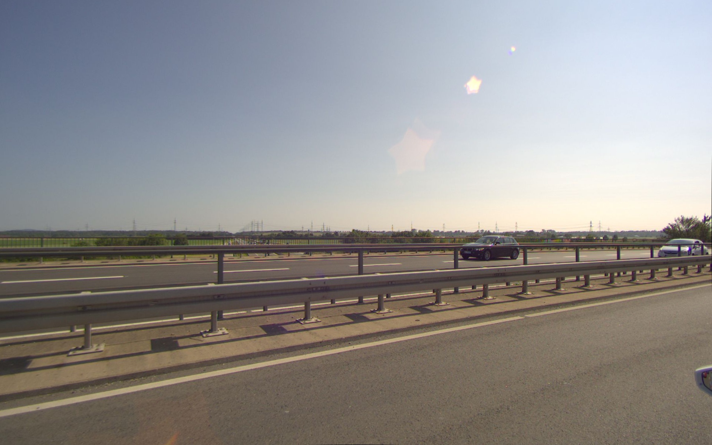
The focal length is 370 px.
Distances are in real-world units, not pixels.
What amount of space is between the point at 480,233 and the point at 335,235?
40.6 feet

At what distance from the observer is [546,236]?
3538 cm

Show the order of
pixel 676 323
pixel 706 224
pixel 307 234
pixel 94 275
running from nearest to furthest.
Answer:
pixel 676 323
pixel 94 275
pixel 307 234
pixel 706 224

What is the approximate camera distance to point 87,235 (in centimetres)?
1646

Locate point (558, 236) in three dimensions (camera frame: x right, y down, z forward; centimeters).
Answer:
(1973, 107, 3607)

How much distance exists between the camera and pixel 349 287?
18.1 ft

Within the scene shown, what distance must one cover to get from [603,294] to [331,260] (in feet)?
38.6

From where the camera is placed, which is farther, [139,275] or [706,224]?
[706,224]

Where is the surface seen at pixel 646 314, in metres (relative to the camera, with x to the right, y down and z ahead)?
(5.09, 1.52, 6.46)

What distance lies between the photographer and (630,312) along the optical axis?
6617 millimetres

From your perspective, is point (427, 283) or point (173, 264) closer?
point (427, 283)

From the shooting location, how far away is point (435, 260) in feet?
64.1

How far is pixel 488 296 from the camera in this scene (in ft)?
24.3

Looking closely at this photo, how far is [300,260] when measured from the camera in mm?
18019

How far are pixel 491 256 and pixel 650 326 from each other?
56.9ft

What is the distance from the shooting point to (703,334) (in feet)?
17.6

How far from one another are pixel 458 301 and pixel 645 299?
14.6 ft

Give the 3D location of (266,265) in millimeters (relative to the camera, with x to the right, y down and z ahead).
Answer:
(-3963, 1644, 15635)

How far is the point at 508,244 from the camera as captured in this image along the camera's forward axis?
898 cm

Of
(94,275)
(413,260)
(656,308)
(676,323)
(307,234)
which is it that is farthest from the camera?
(307,234)

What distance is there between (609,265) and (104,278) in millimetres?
14573

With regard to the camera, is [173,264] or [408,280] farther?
[173,264]

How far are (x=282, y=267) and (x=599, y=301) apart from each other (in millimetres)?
10906
